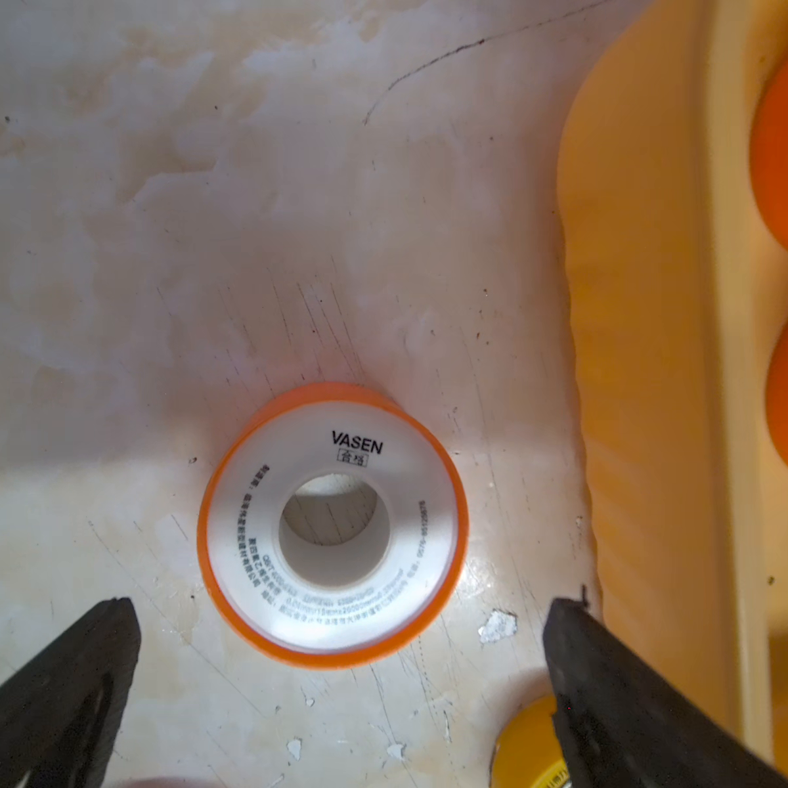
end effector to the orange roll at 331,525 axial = 4.3 centimeters
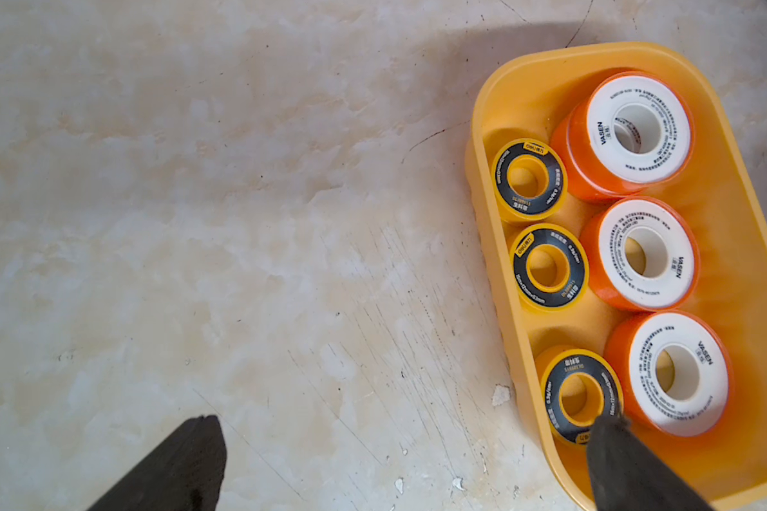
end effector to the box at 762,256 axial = 14.6 centimeters
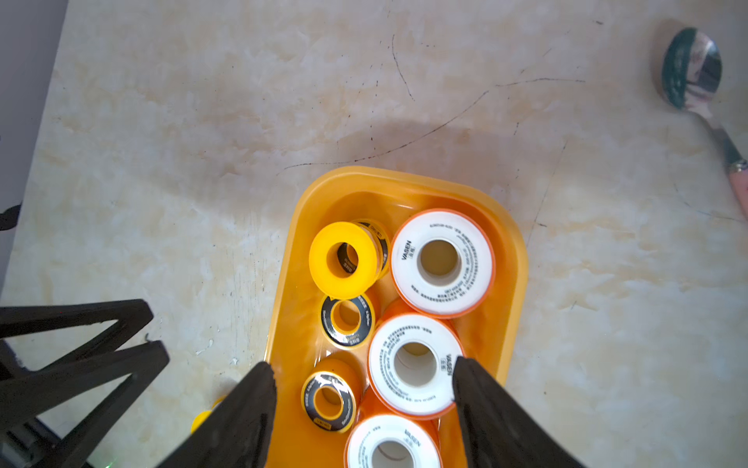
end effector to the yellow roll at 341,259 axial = 12.9 centimeters
